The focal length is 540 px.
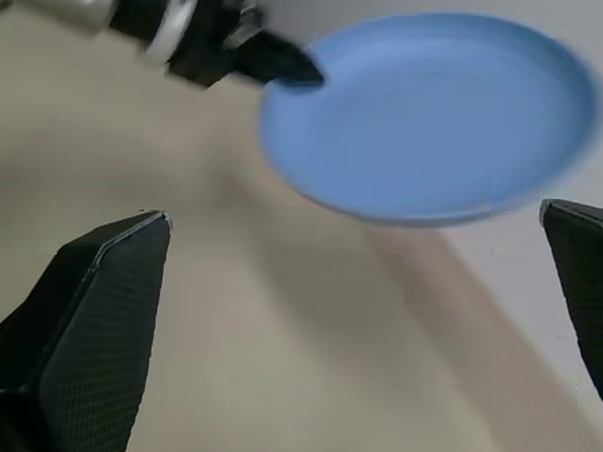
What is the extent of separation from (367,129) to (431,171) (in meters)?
0.066

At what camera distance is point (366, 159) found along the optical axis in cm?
33.9

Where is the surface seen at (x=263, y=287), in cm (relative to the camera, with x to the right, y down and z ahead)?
(-3.1, 5.0, 44.9)

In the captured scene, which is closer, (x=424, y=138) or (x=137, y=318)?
(x=137, y=318)

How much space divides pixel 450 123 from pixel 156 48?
0.189m

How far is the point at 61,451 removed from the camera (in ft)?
0.208

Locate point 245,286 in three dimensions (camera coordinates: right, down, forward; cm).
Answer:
(-4.5, 4.8, 43.8)

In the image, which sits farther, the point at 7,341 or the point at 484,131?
the point at 484,131

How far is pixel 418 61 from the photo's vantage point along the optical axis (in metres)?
0.380

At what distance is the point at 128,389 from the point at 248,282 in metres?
0.363

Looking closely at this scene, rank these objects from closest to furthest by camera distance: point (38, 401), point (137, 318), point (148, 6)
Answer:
point (38, 401) → point (137, 318) → point (148, 6)

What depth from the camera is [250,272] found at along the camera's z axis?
1.491 ft

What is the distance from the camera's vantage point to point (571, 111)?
0.309 m

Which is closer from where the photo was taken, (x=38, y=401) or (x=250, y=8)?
(x=38, y=401)

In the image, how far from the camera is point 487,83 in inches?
13.77

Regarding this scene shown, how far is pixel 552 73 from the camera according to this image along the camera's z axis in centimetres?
33.3

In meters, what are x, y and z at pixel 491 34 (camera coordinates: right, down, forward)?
(0.135, -0.137, 0.368)

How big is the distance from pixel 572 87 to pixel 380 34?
14.0 centimetres

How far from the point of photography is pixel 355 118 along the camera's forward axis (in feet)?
1.213

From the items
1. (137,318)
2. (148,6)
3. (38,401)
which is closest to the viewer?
(38,401)

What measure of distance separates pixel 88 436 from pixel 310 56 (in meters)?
0.355

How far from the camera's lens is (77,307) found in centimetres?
6.7

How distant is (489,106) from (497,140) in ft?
0.110
